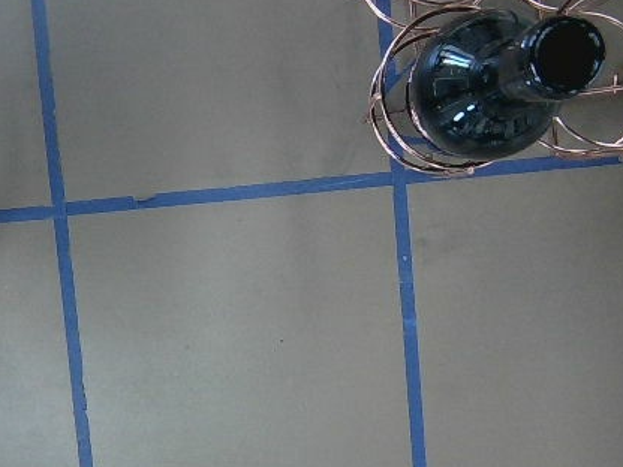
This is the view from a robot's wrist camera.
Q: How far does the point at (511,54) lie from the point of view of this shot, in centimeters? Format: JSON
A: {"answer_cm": 25.4}
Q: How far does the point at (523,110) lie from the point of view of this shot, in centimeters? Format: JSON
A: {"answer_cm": 31.0}
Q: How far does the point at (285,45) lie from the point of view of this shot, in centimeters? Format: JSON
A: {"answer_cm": 48.6}
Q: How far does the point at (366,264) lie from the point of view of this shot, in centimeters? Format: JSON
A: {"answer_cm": 49.6}
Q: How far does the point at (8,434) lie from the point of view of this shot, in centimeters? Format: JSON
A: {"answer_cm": 50.7}
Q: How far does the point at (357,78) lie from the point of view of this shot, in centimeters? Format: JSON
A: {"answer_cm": 48.7}
